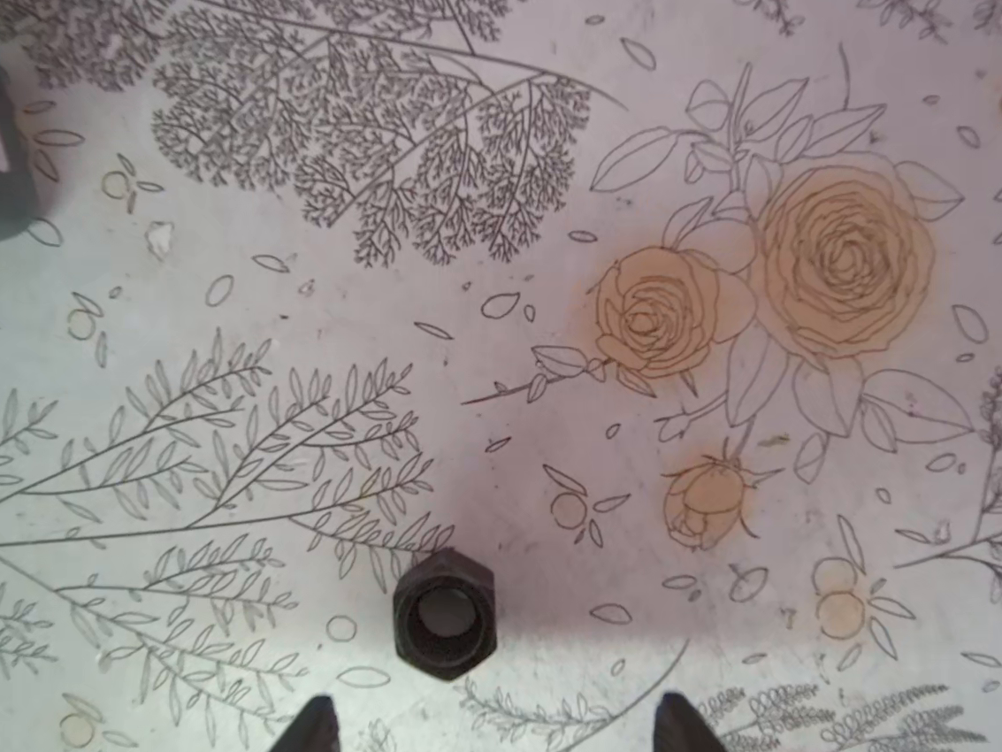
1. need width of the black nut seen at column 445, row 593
About 0.8 inches
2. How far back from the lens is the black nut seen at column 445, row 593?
About 4.9 inches
